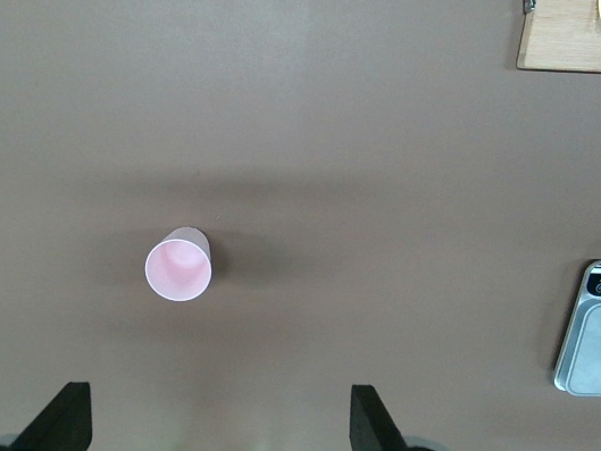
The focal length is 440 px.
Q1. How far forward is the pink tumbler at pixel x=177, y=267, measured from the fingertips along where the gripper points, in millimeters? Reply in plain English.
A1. Moving straight along its axis, the tool tip reaches the level of the pink tumbler at pixel x=177, y=267 after 400 millimeters.

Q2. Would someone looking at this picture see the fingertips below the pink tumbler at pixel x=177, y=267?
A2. Yes.

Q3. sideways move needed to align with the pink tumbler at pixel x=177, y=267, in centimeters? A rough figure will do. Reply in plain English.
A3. The lateral offset of the pink tumbler at pixel x=177, y=267 from the gripper fingertips is 8 centimeters to the left.

